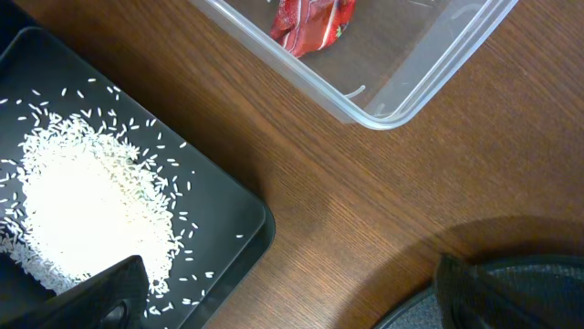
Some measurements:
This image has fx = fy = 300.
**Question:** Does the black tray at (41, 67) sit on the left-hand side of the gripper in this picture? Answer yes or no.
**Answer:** yes

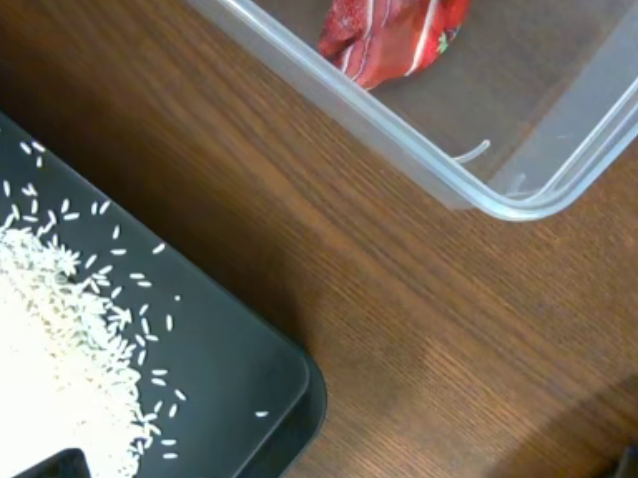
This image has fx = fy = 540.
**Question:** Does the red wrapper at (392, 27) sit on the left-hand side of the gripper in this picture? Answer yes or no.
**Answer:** no

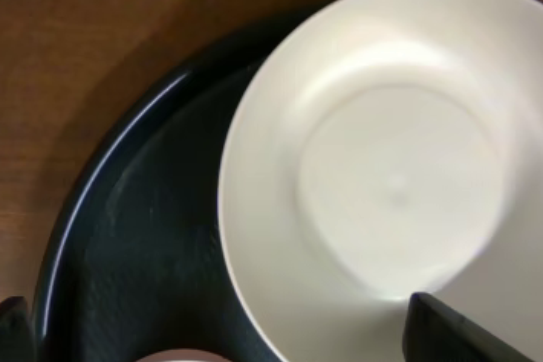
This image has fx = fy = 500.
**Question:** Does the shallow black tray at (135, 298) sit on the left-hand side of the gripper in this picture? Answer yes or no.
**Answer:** yes

